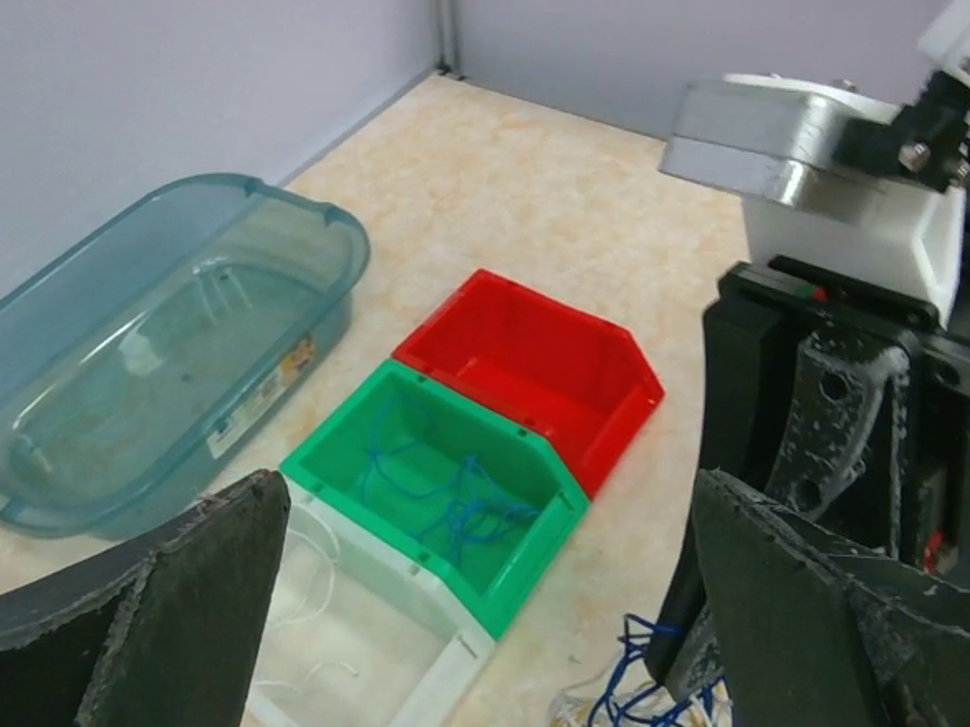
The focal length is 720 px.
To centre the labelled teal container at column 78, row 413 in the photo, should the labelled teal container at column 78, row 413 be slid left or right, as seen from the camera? right
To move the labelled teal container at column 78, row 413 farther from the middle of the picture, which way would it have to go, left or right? left
